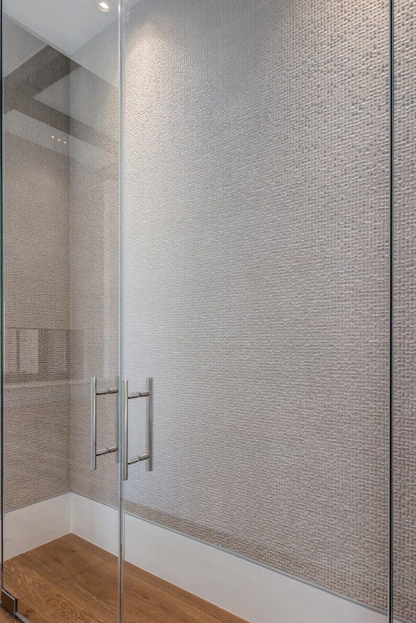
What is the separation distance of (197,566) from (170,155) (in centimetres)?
122

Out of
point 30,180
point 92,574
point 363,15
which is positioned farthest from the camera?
point 30,180

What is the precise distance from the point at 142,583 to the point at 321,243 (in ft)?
3.68

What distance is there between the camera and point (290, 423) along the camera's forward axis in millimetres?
1393

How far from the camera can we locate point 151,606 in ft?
4.67

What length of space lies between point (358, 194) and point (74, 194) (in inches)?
37.3

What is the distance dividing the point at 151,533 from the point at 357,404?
0.72 m

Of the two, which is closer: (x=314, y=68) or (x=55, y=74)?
(x=314, y=68)

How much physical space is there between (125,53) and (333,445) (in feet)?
4.46

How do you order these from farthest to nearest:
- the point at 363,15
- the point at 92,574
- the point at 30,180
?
the point at 30,180
the point at 92,574
the point at 363,15

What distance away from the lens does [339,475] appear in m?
1.37

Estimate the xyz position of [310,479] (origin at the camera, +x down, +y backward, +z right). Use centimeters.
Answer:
(48, -139, 29)

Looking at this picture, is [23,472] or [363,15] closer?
[363,15]

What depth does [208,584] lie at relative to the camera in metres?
1.38

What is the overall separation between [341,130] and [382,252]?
1.19 ft

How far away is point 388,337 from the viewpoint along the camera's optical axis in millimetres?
1162

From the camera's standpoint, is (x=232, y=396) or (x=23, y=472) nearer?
(x=232, y=396)

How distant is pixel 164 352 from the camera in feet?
4.71

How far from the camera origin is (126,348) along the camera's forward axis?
1460 mm

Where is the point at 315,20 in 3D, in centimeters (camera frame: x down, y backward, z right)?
(-83, -131, 31)

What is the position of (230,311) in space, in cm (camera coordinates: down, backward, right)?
(0, -138, 7)

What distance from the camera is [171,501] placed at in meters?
1.44

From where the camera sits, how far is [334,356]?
1333 mm
